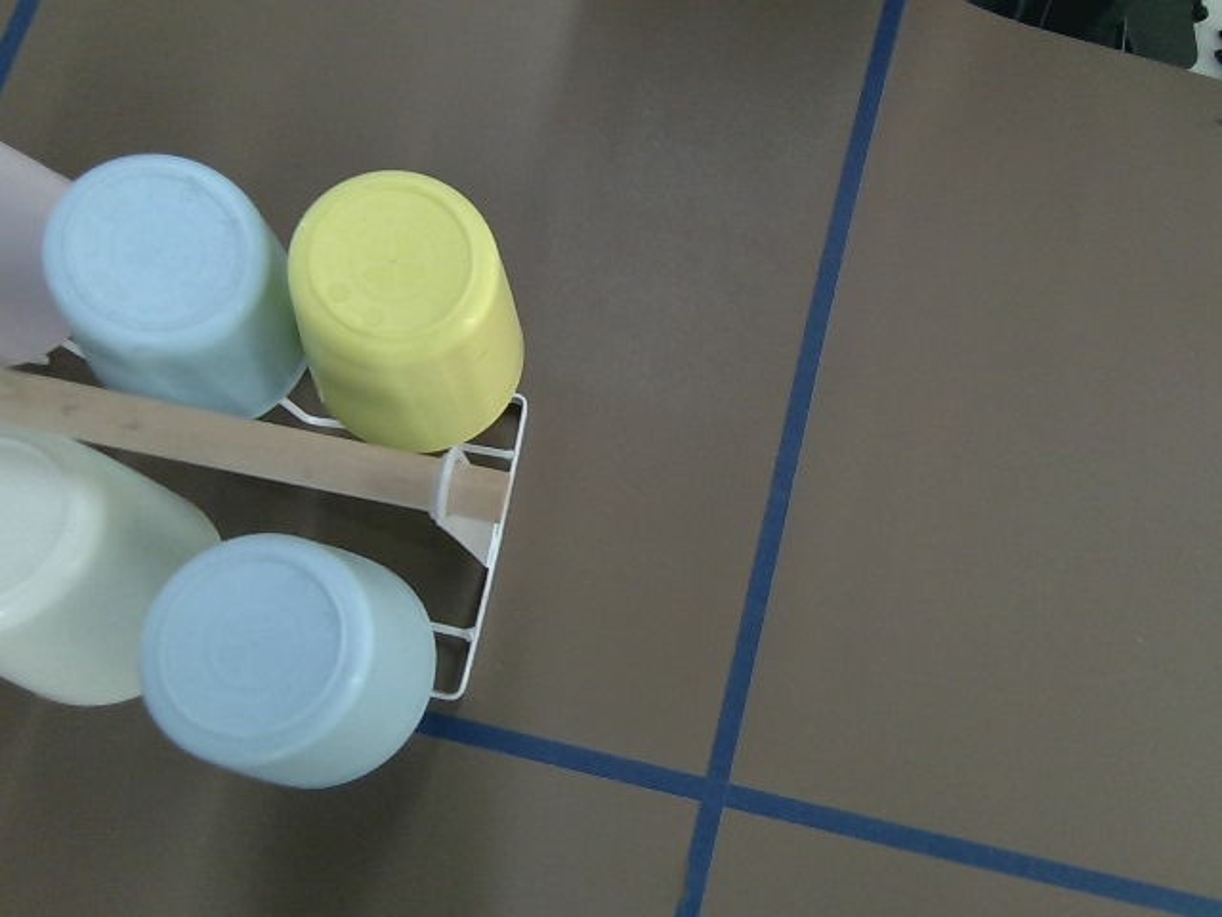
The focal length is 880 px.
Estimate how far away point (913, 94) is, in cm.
43.4
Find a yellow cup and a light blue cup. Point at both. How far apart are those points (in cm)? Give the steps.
Yellow cup: at (409, 325), depth ≈ 23.6 cm
Light blue cup: at (291, 650), depth ≈ 21.7 cm
Offset in the image plane ≈ 8.6 cm
Depth offset = 23.6 - 21.7 = 1.9 cm
Straight-line distance = √(offset in the image plane² + depth offset²) = √(8.6² + 1.9²) = 8.8 cm
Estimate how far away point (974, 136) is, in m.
0.43
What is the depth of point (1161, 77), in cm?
44.7
